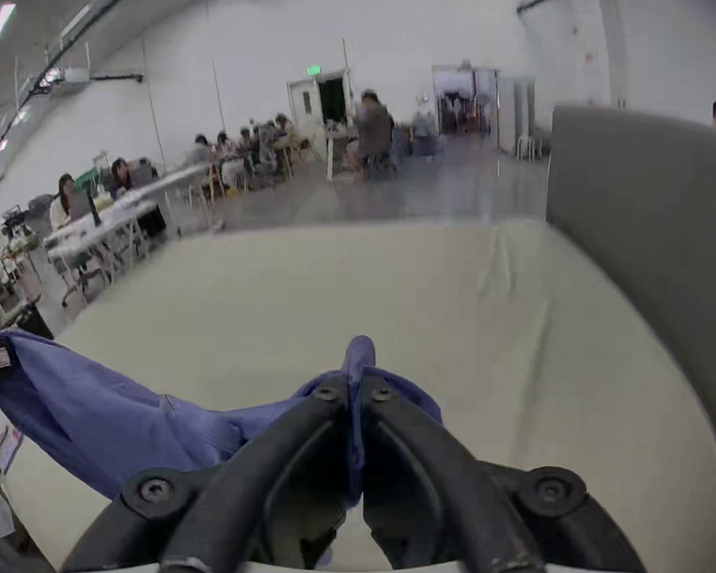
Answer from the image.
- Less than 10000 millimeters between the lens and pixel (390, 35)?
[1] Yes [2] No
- [1] Yes
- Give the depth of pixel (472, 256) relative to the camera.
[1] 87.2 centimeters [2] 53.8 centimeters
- [1] 87.2 centimeters
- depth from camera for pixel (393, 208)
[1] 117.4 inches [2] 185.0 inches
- [1] 117.4 inches
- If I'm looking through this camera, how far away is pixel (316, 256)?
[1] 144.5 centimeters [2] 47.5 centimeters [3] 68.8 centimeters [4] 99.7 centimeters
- [4] 99.7 centimeters
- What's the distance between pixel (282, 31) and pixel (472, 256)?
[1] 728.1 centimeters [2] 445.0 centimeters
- [1] 728.1 centimeters
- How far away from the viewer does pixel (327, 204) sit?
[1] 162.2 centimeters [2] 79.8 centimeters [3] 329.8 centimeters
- [3] 329.8 centimeters
